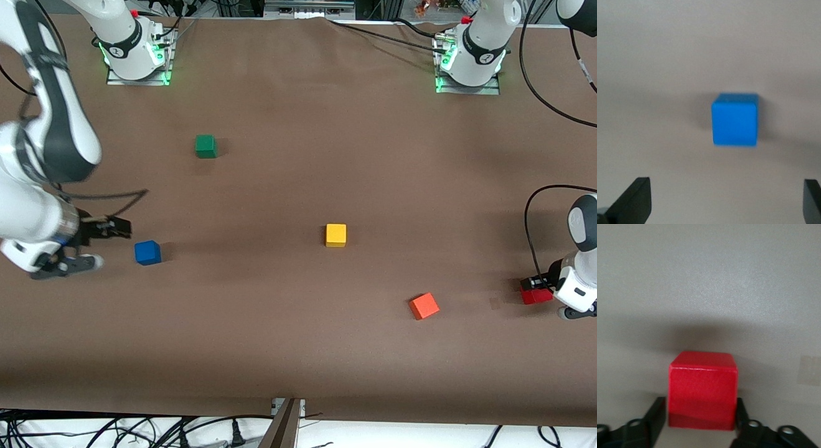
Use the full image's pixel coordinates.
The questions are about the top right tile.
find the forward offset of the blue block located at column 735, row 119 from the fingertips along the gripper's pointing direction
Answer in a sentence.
The along-axis distance from the fingertips to the blue block located at column 735, row 119 works out to 116 millimetres.
